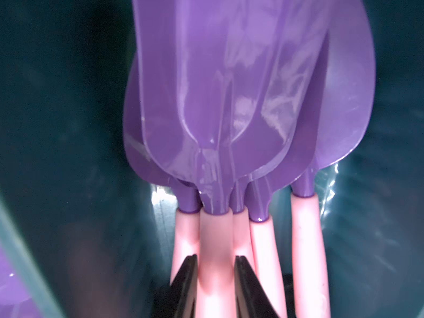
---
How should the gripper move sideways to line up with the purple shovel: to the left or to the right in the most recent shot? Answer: Left.
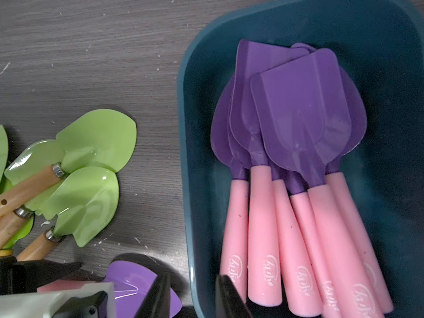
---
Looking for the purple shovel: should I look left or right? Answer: Right.
